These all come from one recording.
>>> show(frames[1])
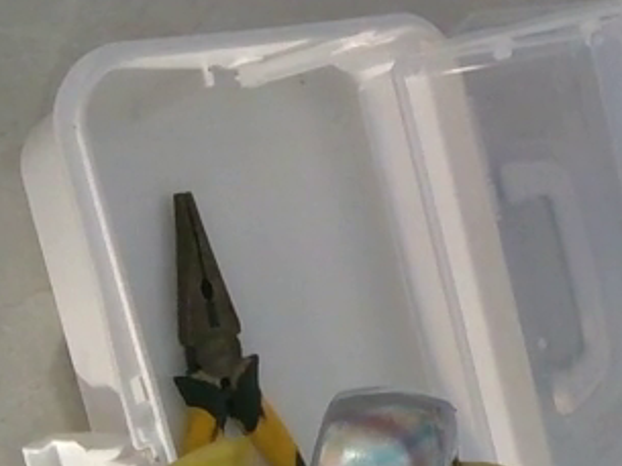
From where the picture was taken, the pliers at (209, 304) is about thirty centimetres away.
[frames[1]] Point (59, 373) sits twenty-eight centimetres from the camera.
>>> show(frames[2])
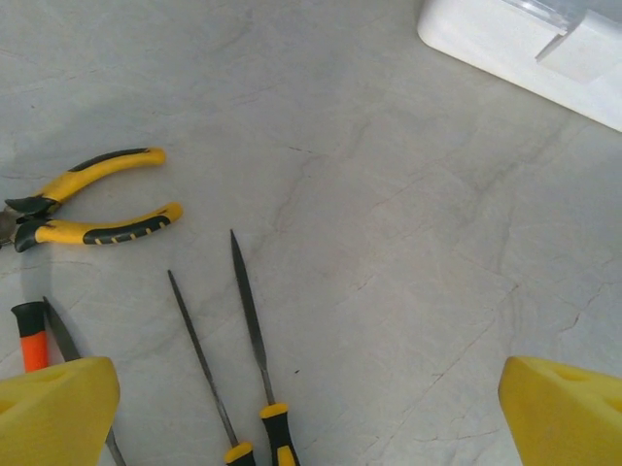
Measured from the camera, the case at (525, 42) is thirty-two centimetres away.
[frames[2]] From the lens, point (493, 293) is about twenty-nine centimetres away.
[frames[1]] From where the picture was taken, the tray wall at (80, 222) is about twenty-two centimetres away.
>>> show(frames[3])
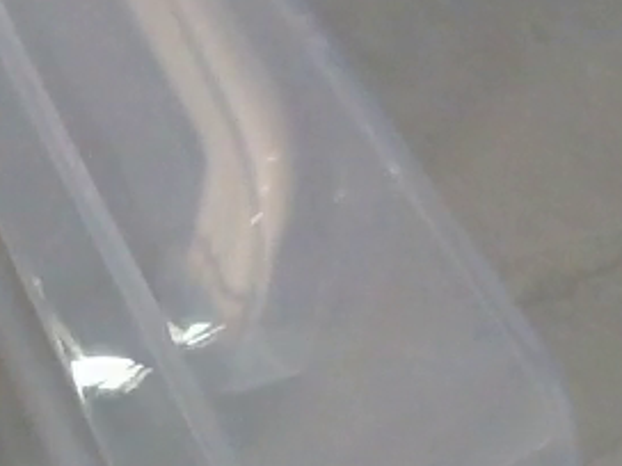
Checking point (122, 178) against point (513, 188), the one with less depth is point (122, 178).
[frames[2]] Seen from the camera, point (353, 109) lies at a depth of thirty-two centimetres.
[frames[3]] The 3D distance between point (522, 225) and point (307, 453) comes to thirteen centimetres.
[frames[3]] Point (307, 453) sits twenty-nine centimetres from the camera.
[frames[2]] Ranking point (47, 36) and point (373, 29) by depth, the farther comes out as point (373, 29).
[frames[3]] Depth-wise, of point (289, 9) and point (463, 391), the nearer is point (463, 391).
